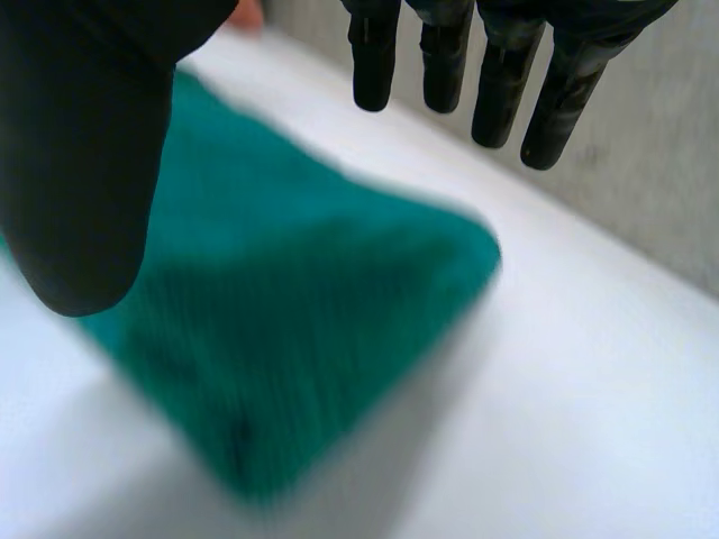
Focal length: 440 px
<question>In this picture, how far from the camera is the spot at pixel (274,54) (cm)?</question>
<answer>61.6</answer>
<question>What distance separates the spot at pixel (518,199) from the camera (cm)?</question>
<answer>52.0</answer>
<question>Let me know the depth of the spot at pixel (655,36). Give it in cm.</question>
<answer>49.9</answer>
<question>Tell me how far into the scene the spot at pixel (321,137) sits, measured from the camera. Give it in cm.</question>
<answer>39.7</answer>
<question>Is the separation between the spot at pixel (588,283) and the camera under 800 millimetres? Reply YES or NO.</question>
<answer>YES</answer>
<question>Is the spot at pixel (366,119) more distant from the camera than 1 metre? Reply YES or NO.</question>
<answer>NO</answer>
